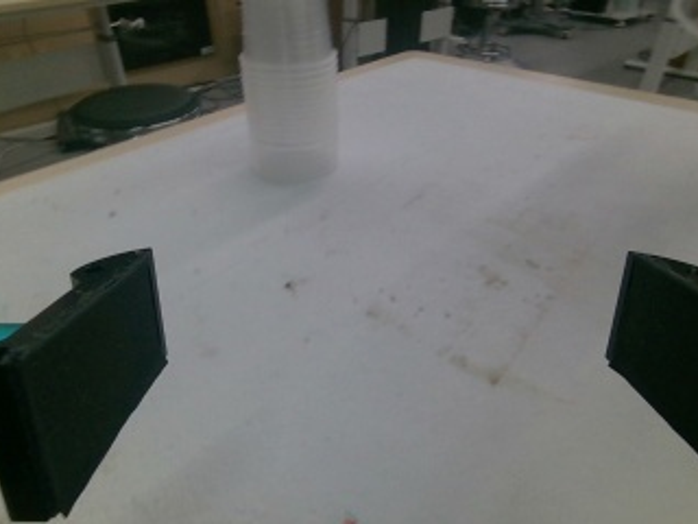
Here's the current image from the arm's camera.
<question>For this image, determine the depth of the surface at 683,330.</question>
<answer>0.080 meters</answer>
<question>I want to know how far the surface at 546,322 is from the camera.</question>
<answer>0.246 meters</answer>
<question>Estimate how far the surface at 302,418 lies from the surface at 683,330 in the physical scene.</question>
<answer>0.151 meters</answer>
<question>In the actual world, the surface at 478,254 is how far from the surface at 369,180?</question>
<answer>0.119 meters</answer>
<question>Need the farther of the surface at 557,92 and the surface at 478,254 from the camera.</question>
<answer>the surface at 557,92</answer>
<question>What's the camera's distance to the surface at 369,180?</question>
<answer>0.374 meters</answer>
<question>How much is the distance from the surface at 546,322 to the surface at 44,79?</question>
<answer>1.851 meters</answer>
